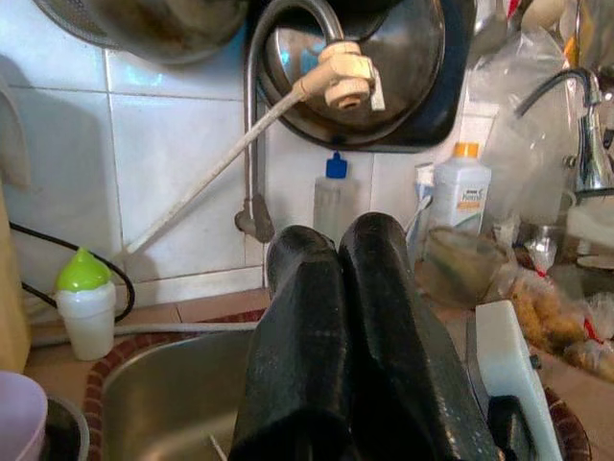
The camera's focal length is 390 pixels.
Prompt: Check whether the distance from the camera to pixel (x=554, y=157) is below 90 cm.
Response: yes

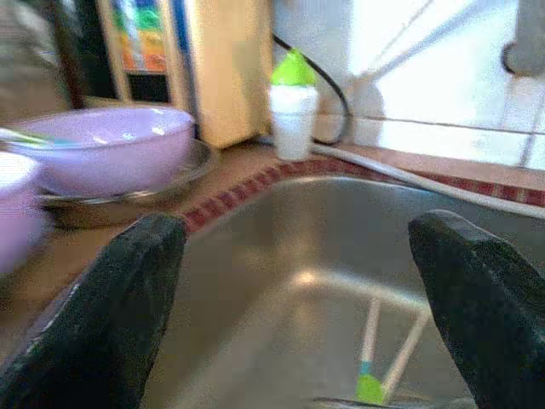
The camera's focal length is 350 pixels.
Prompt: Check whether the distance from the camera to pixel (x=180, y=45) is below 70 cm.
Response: yes

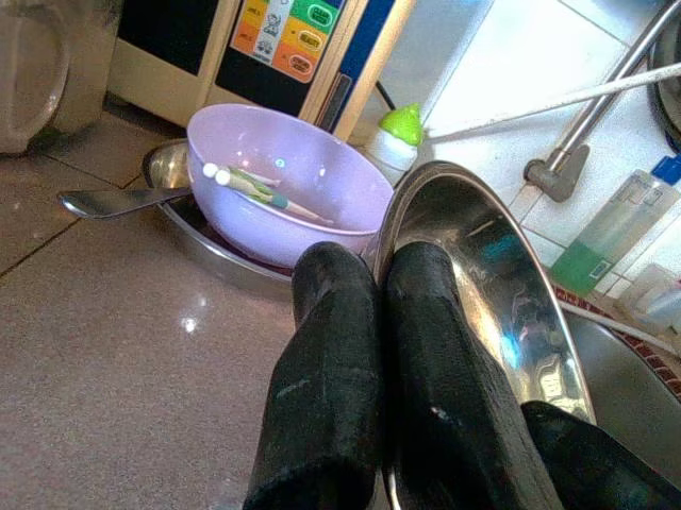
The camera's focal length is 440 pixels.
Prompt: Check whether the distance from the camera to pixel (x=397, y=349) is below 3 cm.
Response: no

